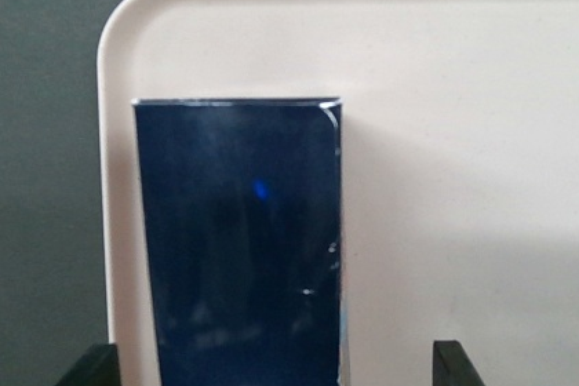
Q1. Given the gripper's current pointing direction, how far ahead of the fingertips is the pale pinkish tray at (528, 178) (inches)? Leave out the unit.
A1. 2.2

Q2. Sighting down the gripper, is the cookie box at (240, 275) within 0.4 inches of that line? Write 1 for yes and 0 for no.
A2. 0

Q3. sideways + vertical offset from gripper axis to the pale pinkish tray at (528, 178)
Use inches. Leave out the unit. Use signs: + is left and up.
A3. [-3.9, +1.6]

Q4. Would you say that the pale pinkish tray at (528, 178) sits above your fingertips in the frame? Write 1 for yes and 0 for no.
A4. 1

